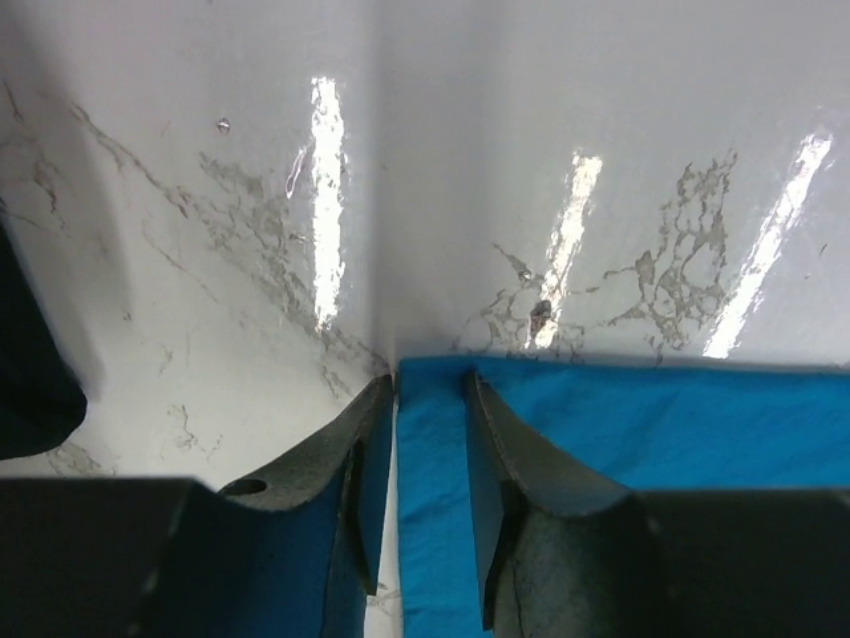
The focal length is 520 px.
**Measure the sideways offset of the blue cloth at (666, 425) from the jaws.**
Right: 0.071 meters.

